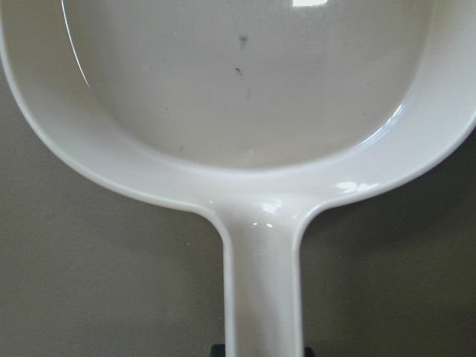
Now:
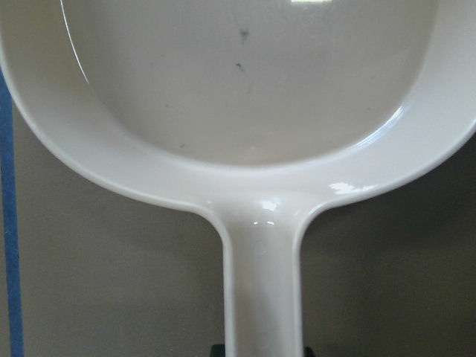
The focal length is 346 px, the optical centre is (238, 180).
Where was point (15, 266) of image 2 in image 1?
out of view
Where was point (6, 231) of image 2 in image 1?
out of view
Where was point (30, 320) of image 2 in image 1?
out of view
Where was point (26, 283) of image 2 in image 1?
out of view
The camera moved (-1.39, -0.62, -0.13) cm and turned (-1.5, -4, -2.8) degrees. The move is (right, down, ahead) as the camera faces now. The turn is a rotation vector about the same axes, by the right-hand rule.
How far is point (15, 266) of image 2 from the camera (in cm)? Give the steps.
In image 1: out of view, so can't triangulate
Depth ~ 22.8 cm
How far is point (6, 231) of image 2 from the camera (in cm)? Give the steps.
In image 1: out of view, so can't triangulate
Depth ~ 22.6 cm
